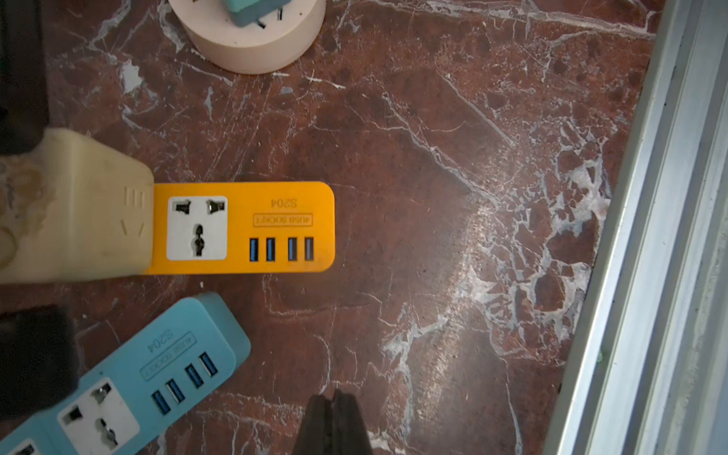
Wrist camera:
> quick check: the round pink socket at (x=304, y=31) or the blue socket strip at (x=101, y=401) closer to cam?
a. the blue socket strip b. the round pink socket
a
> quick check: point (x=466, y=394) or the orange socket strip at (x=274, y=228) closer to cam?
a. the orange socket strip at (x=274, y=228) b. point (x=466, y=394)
a
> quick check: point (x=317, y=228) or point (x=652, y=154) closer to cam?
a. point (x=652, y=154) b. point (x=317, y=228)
b
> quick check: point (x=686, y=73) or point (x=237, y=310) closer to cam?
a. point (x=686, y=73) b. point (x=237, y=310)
b
